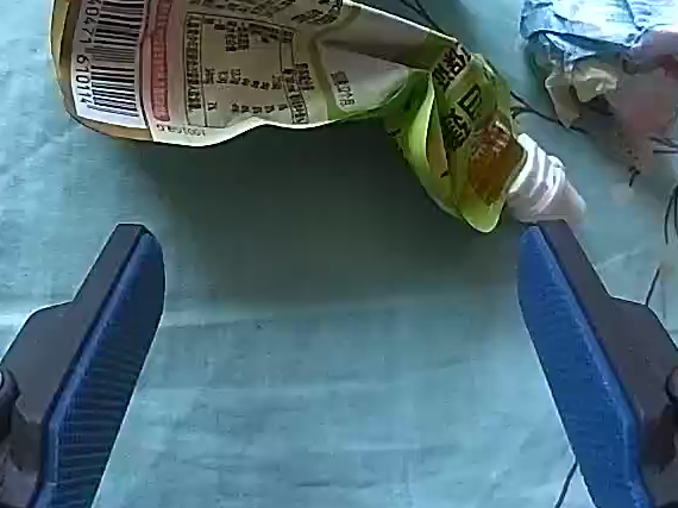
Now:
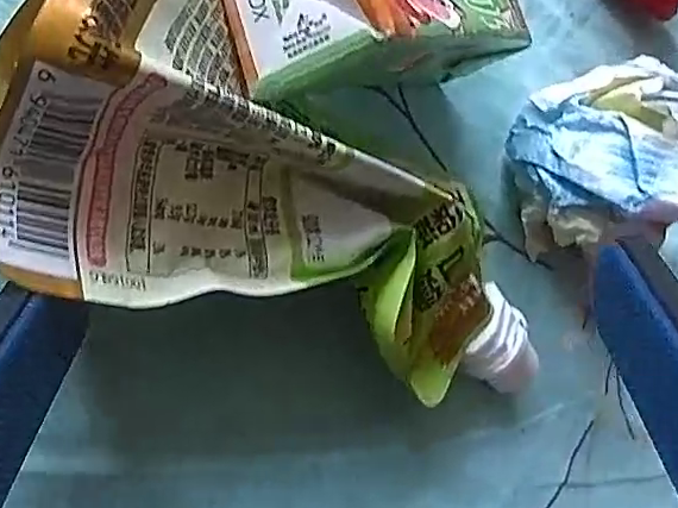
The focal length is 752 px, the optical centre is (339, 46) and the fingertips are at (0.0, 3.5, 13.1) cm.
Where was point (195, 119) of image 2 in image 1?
out of view
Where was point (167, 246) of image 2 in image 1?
[219, 105]
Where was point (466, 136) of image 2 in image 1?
[479, 25]
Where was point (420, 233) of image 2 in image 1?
[436, 76]
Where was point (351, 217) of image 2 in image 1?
[373, 68]
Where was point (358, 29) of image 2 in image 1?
out of view
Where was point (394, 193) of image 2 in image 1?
[406, 44]
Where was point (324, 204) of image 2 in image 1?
[348, 61]
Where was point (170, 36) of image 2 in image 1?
out of view
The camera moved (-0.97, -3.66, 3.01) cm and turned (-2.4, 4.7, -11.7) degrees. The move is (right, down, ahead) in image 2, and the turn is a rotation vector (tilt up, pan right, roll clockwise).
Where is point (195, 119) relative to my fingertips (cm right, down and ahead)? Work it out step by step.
Match in image 1: out of view, so can't triangulate
Depth ≈ 12.9 cm
Right of the camera = (x - centre x) · depth / focal length = (195 - 339) · 12.9 / 752 = -2.5 cm
Down from the camera = (y - centre y) · depth / focal length = (119 - 46) · 12.9 / 752 = 1.3 cm
Offset = (right, down, depth) - fingertips = (-2.5, 1.3, 12.9) - (0.0, 3.5, 13.1) = (-2.5, -2.2, -0.2) cm
Between the fingers? no
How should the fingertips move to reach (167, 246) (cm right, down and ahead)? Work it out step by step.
Match in image 1: (219, 105)
Lens distortion: small
Without the rotation = (219, 105) rotated by (2.4, -4.7, 11.7) degrees = (149, 42)
Shift in y = 42 - 246 = -204 px
Pixels from centre = 42 - 46 = -4 px
Depth = (focal length · move down - pixels from centre · move ahead) / shift = (752 · (-3.66) - (-4) · 3.01) / (-204) = (-2752.32 - (-12.04)) / (-204) = -2740.28 / (-204) = 13.4 cm
Right of the camera ≈ -3.2 cm
Down from the camera ≈ 3.7 cm
Offset = (right, down, depth) - fingertips = (-3.2, 3.7, 13.4) - (0.0, 3.5, 13.1) = (-3.2, 0.2, 0.3) cm
Between the fingers? maybe
